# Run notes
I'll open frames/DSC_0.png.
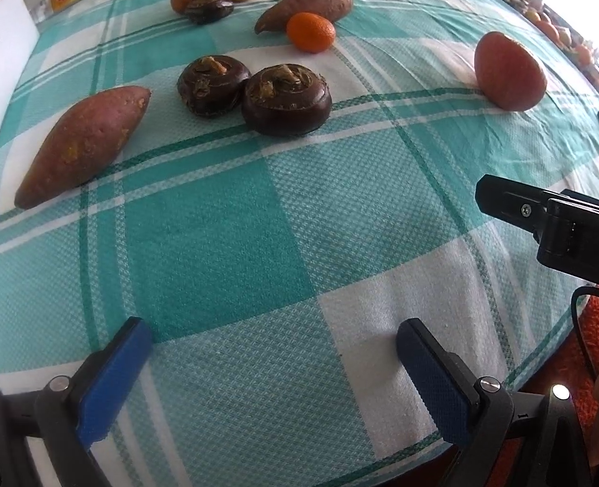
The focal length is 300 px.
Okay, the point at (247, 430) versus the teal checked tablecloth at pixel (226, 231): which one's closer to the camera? point at (247, 430)
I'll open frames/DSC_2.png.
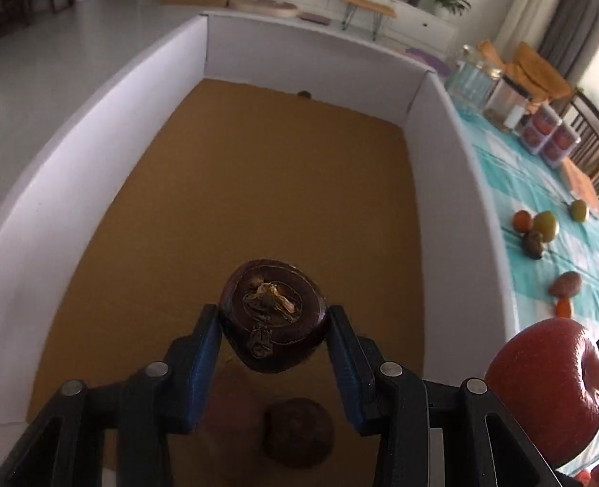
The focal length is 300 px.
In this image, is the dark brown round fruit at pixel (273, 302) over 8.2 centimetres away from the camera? yes
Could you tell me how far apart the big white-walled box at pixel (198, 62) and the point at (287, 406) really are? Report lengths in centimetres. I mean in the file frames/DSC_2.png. 37.2
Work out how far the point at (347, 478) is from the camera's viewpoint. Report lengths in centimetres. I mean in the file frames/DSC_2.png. 15.7
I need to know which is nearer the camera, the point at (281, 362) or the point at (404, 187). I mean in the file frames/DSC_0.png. point at (281, 362)
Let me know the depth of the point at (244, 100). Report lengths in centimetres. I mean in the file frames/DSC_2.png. 32.6
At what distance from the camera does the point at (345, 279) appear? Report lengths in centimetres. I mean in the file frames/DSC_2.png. 23.5
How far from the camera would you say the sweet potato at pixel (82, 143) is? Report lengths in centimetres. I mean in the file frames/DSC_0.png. 10.8
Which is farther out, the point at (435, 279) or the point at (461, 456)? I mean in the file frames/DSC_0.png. point at (435, 279)
